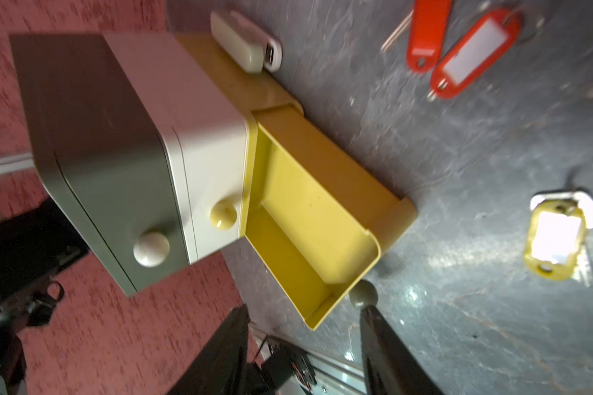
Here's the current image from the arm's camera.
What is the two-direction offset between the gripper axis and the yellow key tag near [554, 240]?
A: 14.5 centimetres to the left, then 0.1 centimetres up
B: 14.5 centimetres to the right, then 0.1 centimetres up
B

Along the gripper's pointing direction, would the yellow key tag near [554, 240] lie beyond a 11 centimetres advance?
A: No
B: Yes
A

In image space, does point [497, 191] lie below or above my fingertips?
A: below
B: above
B

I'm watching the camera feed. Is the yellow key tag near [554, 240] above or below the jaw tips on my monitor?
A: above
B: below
A

